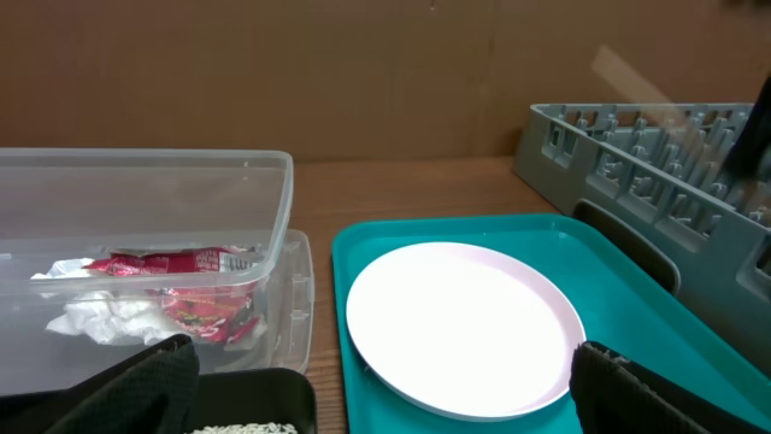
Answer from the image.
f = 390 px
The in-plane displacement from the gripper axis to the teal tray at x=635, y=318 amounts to 22 cm to the right and 16 cm down.
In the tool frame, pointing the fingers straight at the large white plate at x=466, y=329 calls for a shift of 6 cm to the right and 15 cm down.
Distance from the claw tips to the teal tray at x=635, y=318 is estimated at 34 cm.
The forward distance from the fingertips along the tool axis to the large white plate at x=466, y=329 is 18 cm.
